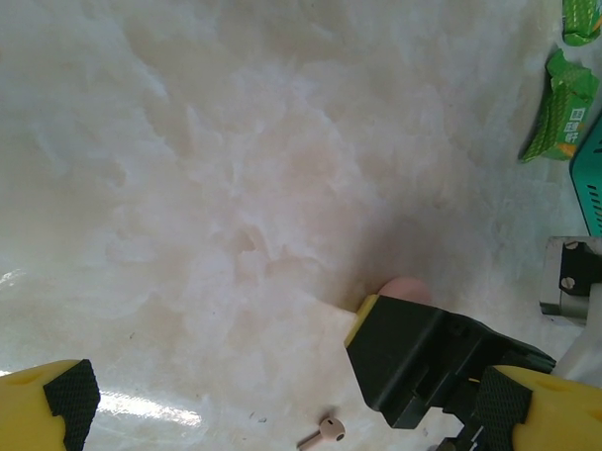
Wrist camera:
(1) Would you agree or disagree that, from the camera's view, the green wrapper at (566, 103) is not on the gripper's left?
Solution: Agree
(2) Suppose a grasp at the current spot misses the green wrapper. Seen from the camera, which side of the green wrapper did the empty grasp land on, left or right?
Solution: Left
